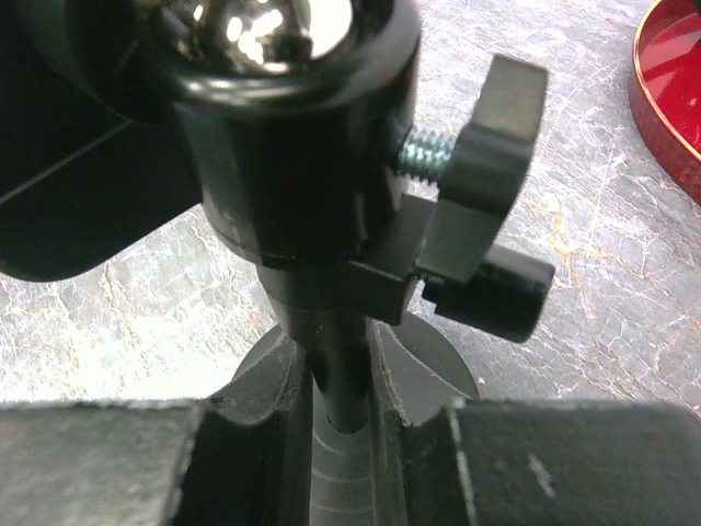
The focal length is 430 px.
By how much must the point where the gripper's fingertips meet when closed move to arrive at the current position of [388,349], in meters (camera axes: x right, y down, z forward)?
(0.012, 0.001, -0.041)

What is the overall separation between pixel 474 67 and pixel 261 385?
0.307 metres

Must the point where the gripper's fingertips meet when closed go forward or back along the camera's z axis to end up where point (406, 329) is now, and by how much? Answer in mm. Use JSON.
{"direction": "forward", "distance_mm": 56}

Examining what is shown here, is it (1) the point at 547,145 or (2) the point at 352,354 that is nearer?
(2) the point at 352,354

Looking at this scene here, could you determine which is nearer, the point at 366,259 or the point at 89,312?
the point at 366,259

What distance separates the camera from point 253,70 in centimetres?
4.7

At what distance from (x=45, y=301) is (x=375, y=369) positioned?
0.218 meters

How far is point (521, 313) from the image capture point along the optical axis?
0.222 ft

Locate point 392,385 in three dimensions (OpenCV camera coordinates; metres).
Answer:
(0.009, 0.024, 0.085)

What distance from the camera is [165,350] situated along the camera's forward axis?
213 mm

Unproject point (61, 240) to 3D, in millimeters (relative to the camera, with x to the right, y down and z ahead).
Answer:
(-50, -4, 73)

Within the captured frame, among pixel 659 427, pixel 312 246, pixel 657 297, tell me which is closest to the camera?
pixel 659 427

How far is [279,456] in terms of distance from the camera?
62mm

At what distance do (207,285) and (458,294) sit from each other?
0.187 metres

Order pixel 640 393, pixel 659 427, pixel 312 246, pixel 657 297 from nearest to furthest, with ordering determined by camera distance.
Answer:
1. pixel 659 427
2. pixel 312 246
3. pixel 640 393
4. pixel 657 297

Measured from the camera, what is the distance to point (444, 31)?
34.4 cm

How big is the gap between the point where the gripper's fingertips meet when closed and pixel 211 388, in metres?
0.089

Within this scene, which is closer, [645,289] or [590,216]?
[645,289]

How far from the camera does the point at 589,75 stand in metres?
0.304

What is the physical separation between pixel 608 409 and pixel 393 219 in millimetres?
44

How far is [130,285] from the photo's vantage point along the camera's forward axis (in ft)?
0.768

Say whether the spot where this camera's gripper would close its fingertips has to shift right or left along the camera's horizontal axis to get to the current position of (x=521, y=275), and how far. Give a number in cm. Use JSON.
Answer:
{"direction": "right", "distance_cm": 2.9}

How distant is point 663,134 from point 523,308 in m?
0.243

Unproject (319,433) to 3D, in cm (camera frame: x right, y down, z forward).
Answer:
(-1.2, 7.1, 17.9)

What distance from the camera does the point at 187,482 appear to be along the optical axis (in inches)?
1.44

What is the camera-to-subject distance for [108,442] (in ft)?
0.106

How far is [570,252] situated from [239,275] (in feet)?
0.584
